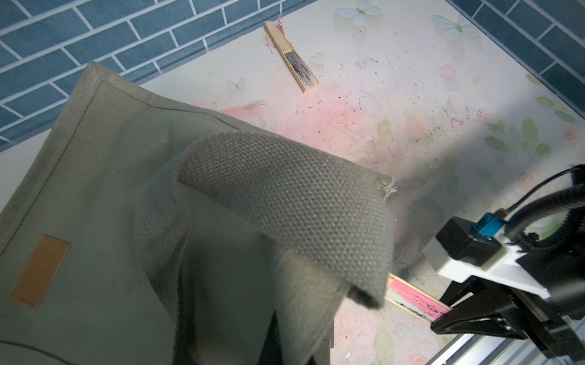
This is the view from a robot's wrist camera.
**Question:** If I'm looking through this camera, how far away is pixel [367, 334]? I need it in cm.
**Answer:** 32.3

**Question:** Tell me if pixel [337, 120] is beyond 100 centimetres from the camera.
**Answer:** no

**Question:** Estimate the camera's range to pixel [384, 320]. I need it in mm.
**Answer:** 329

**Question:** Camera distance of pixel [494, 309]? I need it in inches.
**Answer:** 8.0

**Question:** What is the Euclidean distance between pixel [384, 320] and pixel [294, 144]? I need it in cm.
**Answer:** 36.4

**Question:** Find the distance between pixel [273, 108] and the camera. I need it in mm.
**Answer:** 435

